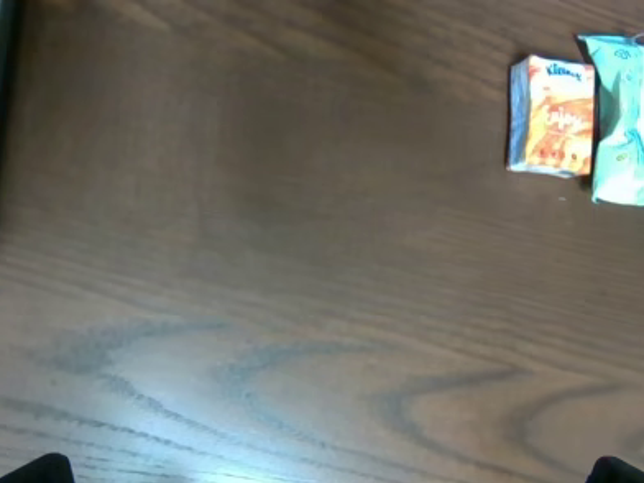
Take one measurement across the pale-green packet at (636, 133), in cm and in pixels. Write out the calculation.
Physical size ~ 12.4 cm
Edges: (630, 38), (642, 205)
Apparent size = sqrt((642 - 630)**2 + (205 - 38)**2) = 167 px
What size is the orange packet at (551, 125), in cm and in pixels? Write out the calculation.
Physical size ~ 7.5 cm
Edges: (550, 173), (553, 59)
Apparent size = sqrt((553 - 550)**2 + (173 - 59)**2) = 114 px
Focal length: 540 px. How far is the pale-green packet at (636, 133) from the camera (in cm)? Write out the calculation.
Depth = focal length * physical size / apparent size = 540 * 12.4 / 167 = 40.1 cm
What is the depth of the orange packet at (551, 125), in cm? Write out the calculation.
Depth = focal length * physical size / apparent size = 540 * 7.5 / 114 = 35.5 cm
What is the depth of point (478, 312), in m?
0.382
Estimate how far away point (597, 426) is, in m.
0.400
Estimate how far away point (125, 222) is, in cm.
34.1
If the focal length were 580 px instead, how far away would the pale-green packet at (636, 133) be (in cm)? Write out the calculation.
Depth = focal length * physical size / apparent size = 580 * 12.4 / 167 = 43.1 cm
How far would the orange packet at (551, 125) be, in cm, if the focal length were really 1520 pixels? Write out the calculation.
Depth = focal length * physical size / apparent size = 1520 * 7.5 / 114 = 100.0 cm
